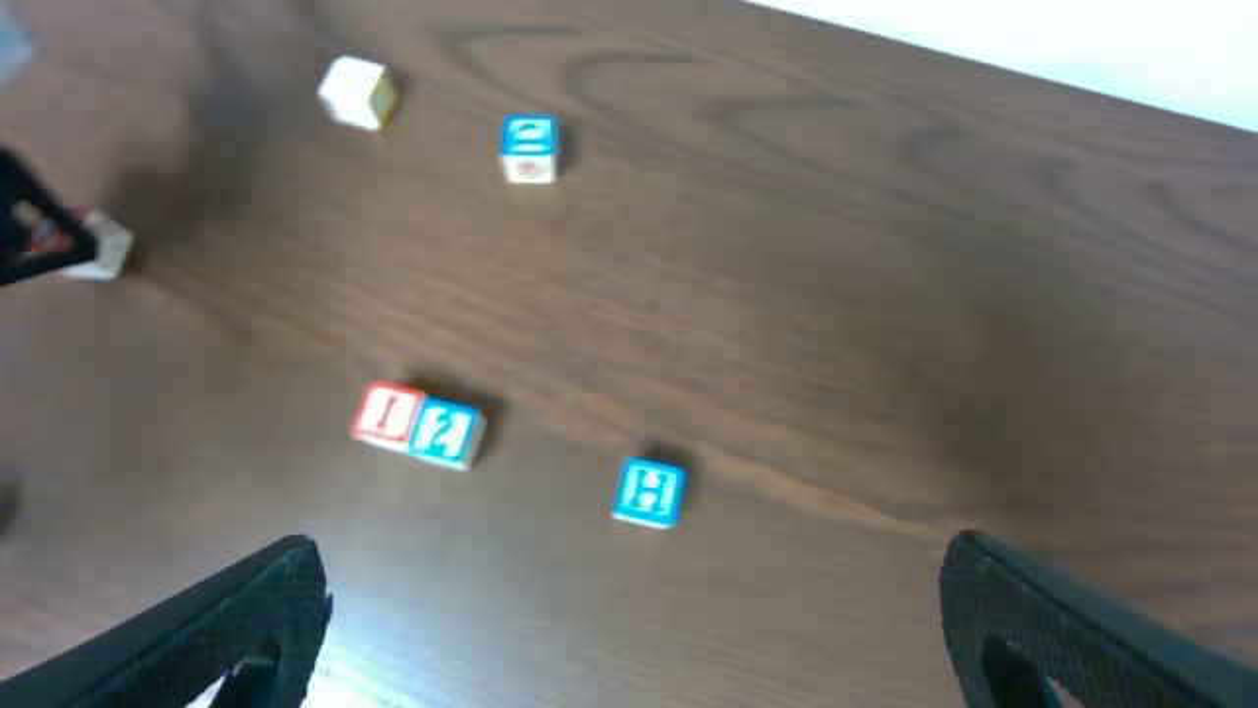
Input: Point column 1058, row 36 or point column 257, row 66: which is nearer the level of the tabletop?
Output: point column 257, row 66
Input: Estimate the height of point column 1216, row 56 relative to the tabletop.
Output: 3.2cm
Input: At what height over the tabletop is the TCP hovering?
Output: 26.4cm
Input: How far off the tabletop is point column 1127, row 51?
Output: 2.2cm
